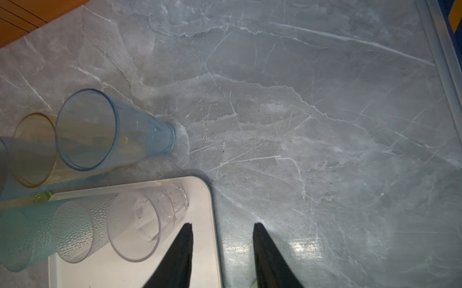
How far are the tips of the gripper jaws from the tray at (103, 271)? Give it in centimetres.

The tray at (103, 271) sits 38.6 cm from the gripper's fingertips.

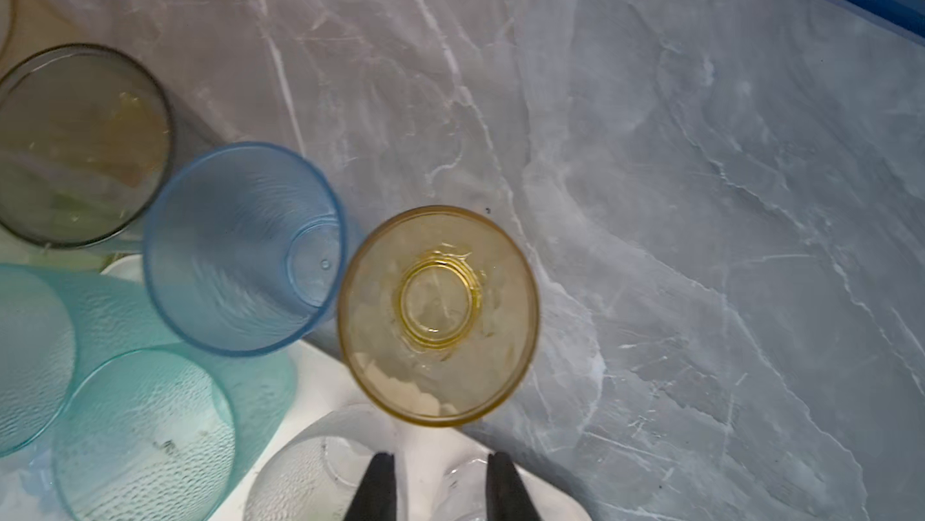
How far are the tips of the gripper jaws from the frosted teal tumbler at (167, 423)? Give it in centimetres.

The frosted teal tumbler at (167, 423) sits 15.7 cm from the gripper's fingertips.

